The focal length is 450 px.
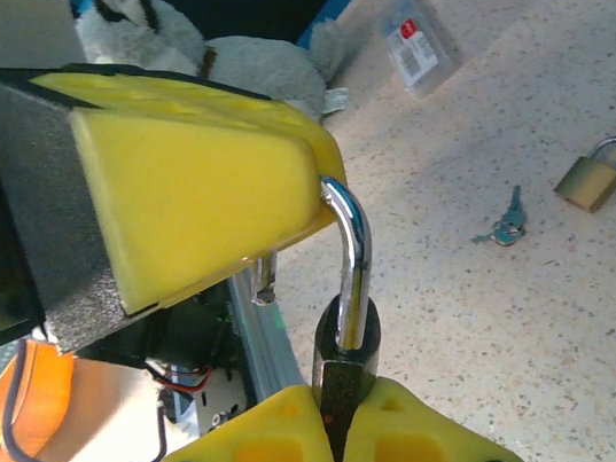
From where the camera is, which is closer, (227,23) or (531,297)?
(531,297)

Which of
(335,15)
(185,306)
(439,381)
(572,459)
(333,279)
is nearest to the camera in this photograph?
(572,459)

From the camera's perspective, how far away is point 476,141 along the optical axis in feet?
1.018

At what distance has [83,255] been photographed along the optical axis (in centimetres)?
8.0

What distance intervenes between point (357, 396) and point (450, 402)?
199 mm

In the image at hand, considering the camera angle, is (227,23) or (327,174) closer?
(327,174)

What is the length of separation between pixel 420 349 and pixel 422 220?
0.301 feet

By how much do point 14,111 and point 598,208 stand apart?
0.837 ft

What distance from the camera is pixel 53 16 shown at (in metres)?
0.124

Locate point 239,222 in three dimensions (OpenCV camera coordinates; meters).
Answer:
(-0.011, -0.001, 0.075)

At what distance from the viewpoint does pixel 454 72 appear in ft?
1.157

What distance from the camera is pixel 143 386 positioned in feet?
1.760

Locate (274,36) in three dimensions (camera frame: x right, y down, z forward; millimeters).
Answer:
(-43, -258, 604)

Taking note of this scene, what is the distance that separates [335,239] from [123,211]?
0.312 meters

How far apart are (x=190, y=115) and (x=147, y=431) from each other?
0.504 metres

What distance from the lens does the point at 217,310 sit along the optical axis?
447mm

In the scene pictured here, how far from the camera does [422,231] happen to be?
0.315 meters

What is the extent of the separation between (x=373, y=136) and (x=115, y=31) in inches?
8.76

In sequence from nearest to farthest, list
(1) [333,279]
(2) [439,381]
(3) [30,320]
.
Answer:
1. (3) [30,320]
2. (2) [439,381]
3. (1) [333,279]

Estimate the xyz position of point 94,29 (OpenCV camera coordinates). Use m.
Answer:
(-0.167, -0.158, 0.363)

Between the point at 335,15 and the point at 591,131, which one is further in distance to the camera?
the point at 335,15

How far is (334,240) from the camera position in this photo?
1.252 ft

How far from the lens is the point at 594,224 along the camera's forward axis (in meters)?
0.231
